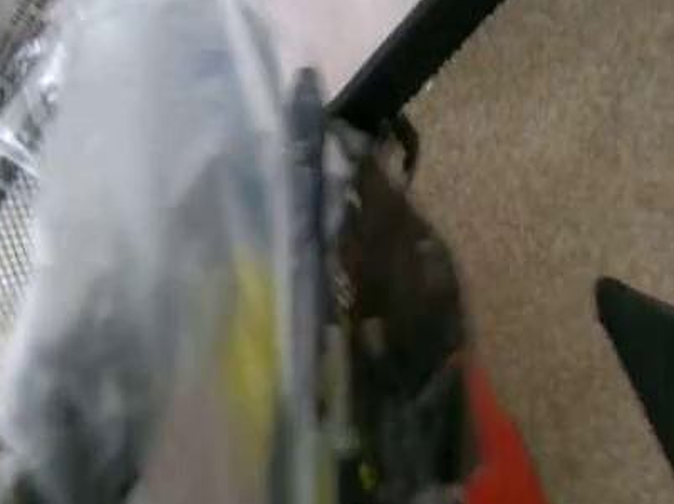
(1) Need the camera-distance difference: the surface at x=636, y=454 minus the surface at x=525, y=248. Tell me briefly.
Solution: -6.4 centimetres, approximately.
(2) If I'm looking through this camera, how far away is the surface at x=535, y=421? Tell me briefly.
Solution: Roughly 36.1 centimetres from the viewpoint.
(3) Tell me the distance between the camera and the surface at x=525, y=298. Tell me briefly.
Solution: Roughly 38.2 centimetres from the viewpoint.
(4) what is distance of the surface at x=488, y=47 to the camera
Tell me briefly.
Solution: Roughly 45.1 centimetres from the viewpoint.
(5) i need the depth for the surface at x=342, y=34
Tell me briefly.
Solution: About 43.7 centimetres.
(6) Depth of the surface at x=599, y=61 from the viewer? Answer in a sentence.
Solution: I'd say 40.1 centimetres.
